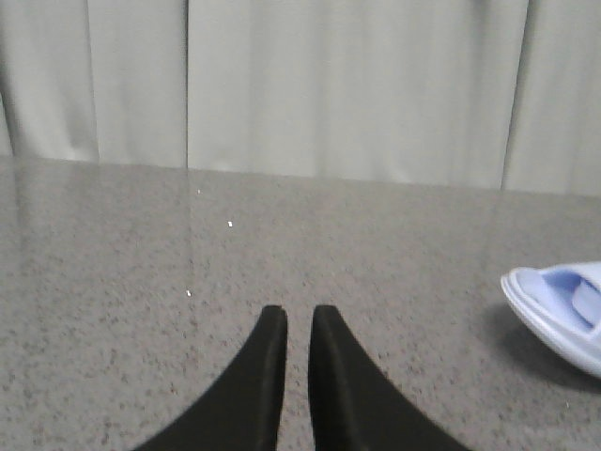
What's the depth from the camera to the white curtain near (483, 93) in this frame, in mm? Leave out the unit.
612

